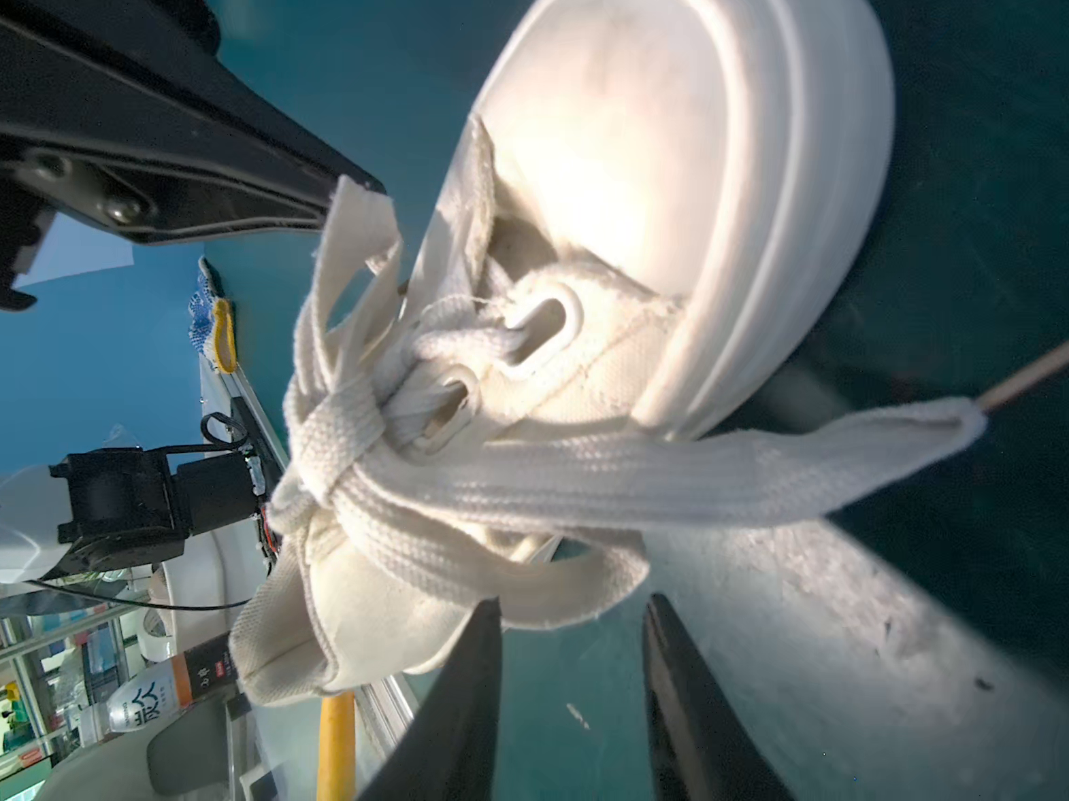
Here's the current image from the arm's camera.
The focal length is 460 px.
Input: If the knot @ x=339, y=431 were shoved to the left across the picture, would it head toward the edge or the middle?
Output: the edge
Input: Project the centers of the knot @ x=339, y=431 and the shoe @ x=661, y=190 onto the image's horizontal axis. Which end of the resulting interval, right or left, comes from the shoe @ x=661, y=190?
Output: right
